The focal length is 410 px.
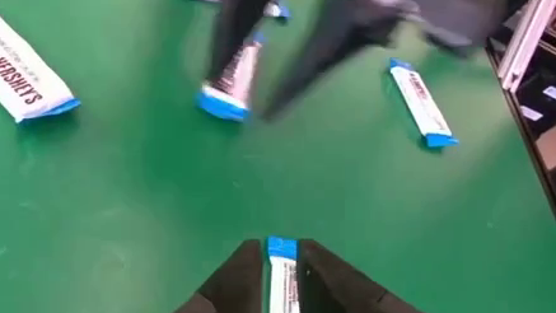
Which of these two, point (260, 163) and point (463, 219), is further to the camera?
point (463, 219)

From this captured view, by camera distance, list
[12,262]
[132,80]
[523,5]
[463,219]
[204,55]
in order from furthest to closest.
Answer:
1. [523,5]
2. [463,219]
3. [204,55]
4. [132,80]
5. [12,262]

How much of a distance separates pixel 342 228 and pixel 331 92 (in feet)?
0.388

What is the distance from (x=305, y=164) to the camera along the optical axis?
0.268 meters

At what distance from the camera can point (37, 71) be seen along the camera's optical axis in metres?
0.202

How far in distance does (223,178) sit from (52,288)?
0.104m

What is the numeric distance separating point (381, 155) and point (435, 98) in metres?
0.126

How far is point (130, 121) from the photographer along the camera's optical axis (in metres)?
0.222

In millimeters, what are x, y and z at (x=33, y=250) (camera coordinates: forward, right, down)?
(163, -103, 39)

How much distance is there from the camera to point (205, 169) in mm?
228

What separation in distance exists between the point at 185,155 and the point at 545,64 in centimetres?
54.7

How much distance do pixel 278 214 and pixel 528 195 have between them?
0.881 feet

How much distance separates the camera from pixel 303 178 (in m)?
0.261

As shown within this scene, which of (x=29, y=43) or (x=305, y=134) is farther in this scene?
(x=305, y=134)

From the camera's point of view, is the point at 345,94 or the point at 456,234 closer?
the point at 456,234

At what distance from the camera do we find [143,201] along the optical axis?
0.199 metres

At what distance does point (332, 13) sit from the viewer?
0.668ft

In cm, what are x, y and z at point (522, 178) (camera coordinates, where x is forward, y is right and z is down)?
(39.5, 22.4, 2.1)

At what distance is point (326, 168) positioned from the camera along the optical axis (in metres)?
0.276

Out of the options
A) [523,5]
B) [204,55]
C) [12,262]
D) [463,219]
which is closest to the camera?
[12,262]

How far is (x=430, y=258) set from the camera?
0.902ft

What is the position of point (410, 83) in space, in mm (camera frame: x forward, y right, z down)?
(375, 115, -63)

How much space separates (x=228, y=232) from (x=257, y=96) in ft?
0.352
